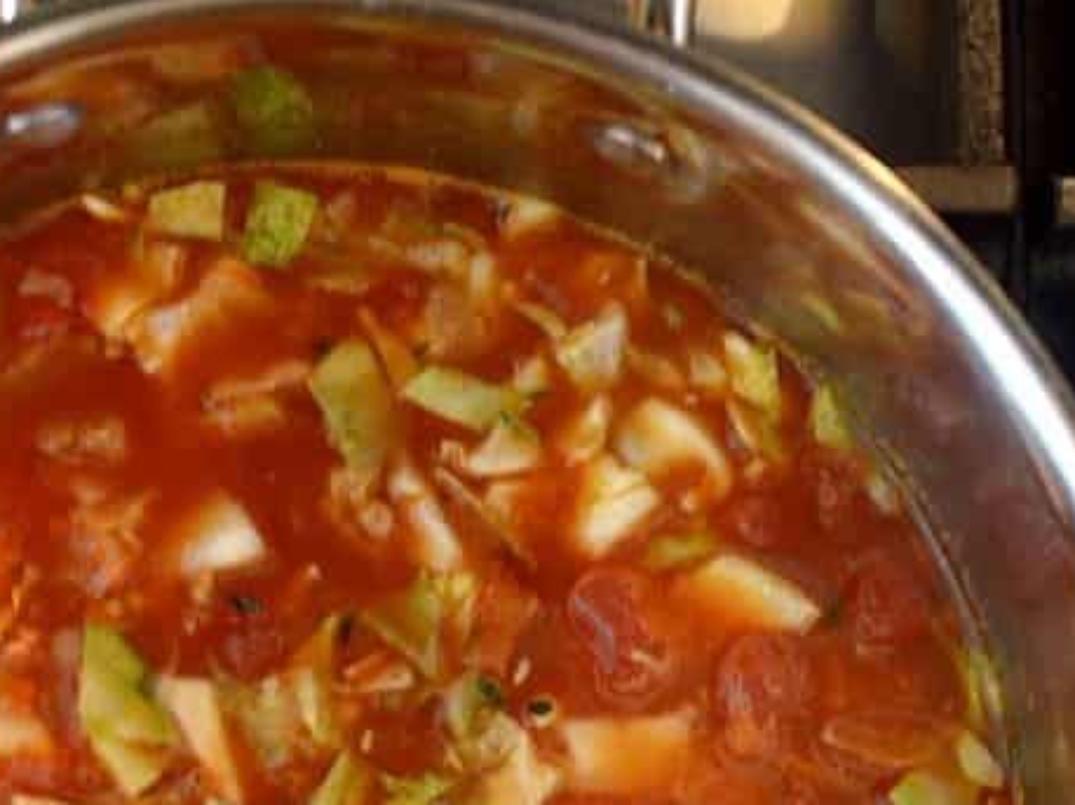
What is the true length of the chopped cabbage piece at (123, 709), not its size in pixels? Roughly is fine. Tell me briefly. -> close to 3 cm
